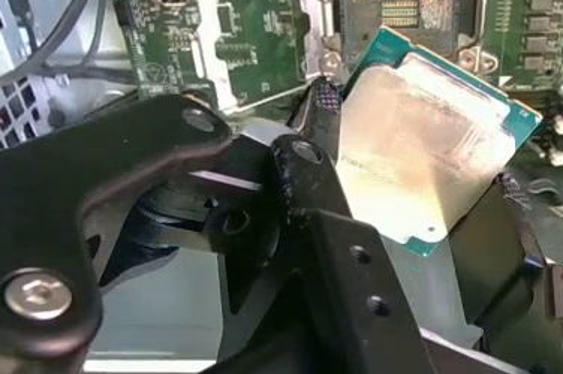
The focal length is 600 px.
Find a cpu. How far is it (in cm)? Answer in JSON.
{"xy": [424, 144], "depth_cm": 14.2}
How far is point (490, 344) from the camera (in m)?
0.118
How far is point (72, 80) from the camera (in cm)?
33.9
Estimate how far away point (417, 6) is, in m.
0.292
